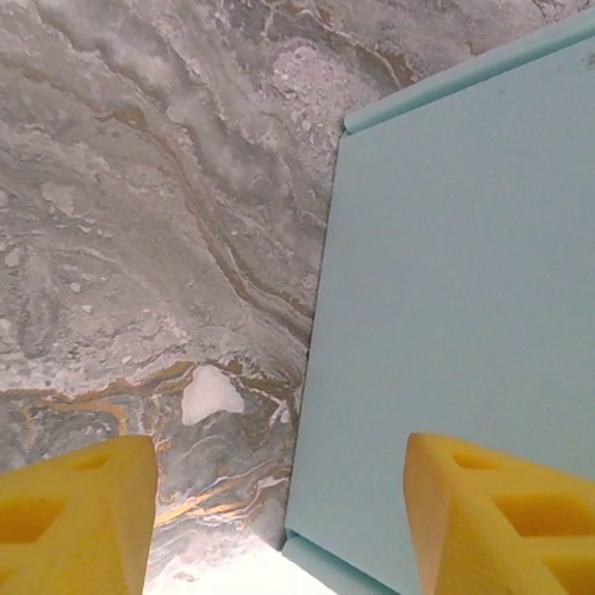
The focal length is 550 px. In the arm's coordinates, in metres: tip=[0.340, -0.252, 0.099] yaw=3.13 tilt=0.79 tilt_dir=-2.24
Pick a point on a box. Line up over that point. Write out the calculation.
Box: pixel (475, 287)
Going straight down, the gripper lands at: (134, 413)
Offset right in the picture ~ 0.068 m
Offset up in the picture ~ 0.035 m
Picture right, in the arm's axes = (cos(yaw), sin(yaw)) = (cos(3.13), sin(3.13)) = (-1.000, 0.012)
Picture up, in the arm's axes = (-sin(yaw), cos(yaw)) = (-0.012, -1.000)
Move = offset right * picture right + offset up * picture up = 0.068 * (-1.000, 0.012) + 0.035 * (-0.012, -1.000) = (-0.068, -0.034) m
Goal = tip + move = (0.340, -0.252) + (-0.068, -0.034) = (0.272, -0.286) m
Length of the move = sqrt((-0.068)**2 + (-0.034)**2) = 0.076 m
Already lined up (within 0.02 m)? 0.076 >= 0.02, so no
